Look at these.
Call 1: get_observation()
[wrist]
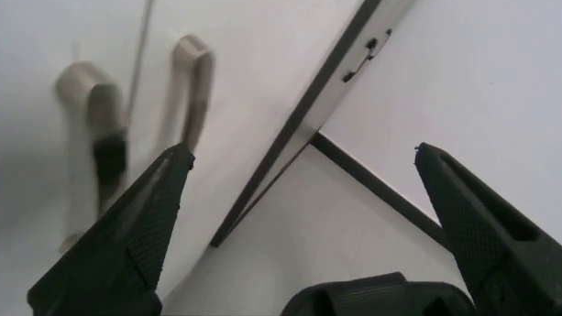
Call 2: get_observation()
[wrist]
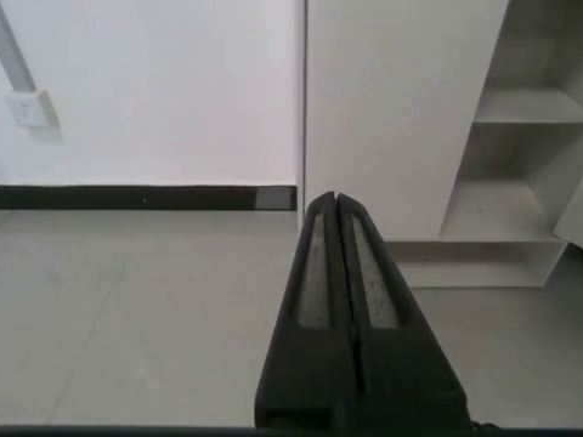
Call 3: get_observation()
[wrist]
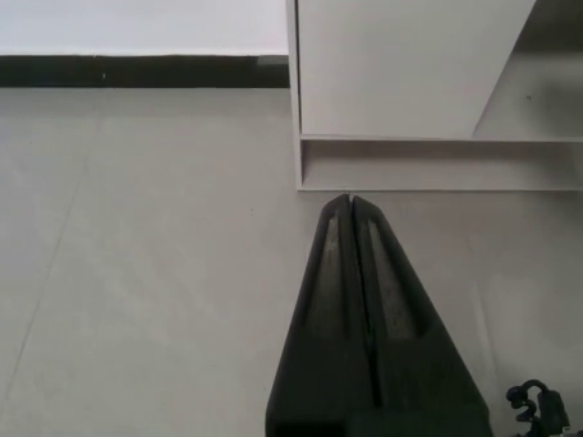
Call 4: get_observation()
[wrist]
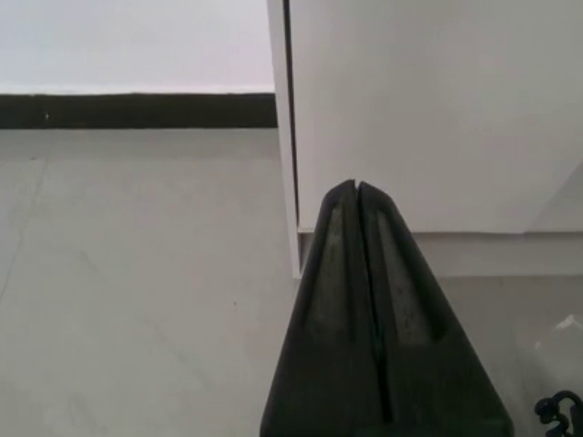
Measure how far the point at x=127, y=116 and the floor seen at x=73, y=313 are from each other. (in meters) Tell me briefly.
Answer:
I get 0.263 m.
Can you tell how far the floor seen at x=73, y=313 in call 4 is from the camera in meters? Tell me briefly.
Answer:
Somewhere near 0.548 m.
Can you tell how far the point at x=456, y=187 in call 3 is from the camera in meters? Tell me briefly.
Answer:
Roughly 0.629 m.
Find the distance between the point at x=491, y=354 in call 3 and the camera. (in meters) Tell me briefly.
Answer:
Around 0.511 m.
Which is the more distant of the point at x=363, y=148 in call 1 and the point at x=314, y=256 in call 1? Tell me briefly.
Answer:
The farther one is the point at x=363, y=148 in call 1.
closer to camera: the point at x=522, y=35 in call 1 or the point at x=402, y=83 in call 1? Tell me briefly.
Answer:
The point at x=522, y=35 in call 1 is in front.
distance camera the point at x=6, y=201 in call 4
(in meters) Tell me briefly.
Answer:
About 0.622 m.
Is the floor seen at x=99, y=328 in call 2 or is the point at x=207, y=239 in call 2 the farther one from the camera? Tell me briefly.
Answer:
Farther: the point at x=207, y=239 in call 2
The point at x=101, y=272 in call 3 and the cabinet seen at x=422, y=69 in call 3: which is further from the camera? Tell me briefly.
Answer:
It's the point at x=101, y=272 in call 3.
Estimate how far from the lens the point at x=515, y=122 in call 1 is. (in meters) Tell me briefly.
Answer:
It's roughly 0.858 m from the lens.
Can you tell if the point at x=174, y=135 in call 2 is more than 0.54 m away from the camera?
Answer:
yep
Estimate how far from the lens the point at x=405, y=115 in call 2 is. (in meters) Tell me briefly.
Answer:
It's roughly 0.503 m from the lens.
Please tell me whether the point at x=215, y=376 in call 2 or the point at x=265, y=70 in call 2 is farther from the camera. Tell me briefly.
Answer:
The point at x=265, y=70 in call 2 is the farther one.
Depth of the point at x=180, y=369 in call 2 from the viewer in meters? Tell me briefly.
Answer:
Maybe 0.600 m.
